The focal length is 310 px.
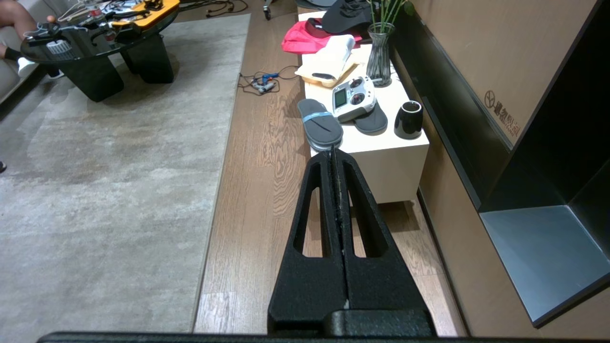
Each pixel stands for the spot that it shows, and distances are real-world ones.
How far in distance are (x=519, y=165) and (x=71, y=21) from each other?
2.480 metres

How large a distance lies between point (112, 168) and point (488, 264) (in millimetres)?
1737

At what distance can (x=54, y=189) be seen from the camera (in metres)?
1.567

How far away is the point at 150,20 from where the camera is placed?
1.786m

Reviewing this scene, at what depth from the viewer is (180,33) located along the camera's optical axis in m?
2.682

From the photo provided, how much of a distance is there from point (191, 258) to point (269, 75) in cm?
133.1

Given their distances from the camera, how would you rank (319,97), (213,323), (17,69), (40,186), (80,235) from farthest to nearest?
1. (17,69)
2. (40,186)
3. (80,235)
4. (319,97)
5. (213,323)

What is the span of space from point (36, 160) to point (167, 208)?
0.981 metres

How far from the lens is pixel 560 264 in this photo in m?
0.694

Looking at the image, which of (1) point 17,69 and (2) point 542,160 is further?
(1) point 17,69

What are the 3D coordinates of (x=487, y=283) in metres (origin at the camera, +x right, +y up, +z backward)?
(0.509, -0.317, -0.832)

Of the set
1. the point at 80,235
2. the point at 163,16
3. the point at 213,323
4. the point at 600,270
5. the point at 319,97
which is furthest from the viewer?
the point at 163,16

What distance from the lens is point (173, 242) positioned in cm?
128.1

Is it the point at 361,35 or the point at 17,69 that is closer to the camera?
the point at 361,35

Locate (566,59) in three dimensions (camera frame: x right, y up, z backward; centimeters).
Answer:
(47.1, 19.4, -53.8)

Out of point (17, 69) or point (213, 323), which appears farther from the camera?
point (17, 69)

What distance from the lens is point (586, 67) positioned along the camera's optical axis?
0.547m

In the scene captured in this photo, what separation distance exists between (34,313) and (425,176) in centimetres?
158.2

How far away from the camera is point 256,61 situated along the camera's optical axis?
2.238m

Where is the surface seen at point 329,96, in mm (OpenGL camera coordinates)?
(99, 281, -1187)

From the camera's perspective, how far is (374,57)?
3.826 feet

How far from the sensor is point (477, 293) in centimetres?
89.2

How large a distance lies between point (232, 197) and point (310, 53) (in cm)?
76.3
